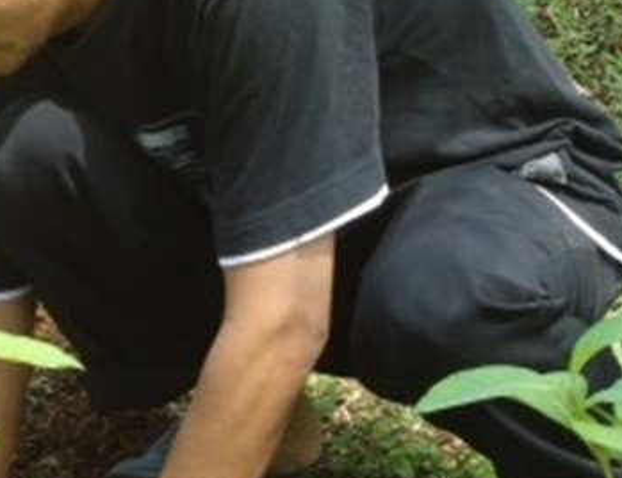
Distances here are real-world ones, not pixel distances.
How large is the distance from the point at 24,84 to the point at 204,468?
1.74ft

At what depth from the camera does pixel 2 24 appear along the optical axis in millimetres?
2312

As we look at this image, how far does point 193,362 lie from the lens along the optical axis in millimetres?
2815

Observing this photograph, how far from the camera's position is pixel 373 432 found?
300 cm

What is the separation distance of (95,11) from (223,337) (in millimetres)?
371

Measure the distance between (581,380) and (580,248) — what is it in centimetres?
66

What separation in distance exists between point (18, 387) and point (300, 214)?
1.65ft

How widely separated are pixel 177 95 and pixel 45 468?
0.63 metres

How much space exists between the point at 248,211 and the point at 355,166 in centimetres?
11

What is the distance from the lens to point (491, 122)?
8.63 ft

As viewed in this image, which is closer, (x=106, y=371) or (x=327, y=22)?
(x=327, y=22)

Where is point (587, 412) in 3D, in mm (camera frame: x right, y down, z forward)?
(231, 145, 2009)

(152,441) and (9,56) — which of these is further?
(152,441)

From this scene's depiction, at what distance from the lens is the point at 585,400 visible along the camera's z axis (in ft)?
6.34

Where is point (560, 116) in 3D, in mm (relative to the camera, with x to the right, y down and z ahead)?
(277, -136, 2680)

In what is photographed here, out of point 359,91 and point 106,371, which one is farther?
point 106,371

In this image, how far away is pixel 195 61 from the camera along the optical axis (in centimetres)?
244

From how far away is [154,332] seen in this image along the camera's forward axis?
277 centimetres

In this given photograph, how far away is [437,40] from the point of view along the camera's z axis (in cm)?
256

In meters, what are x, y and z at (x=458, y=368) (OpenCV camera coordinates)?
(0.15, 0.13, 2.46)

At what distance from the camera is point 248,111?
2326 mm
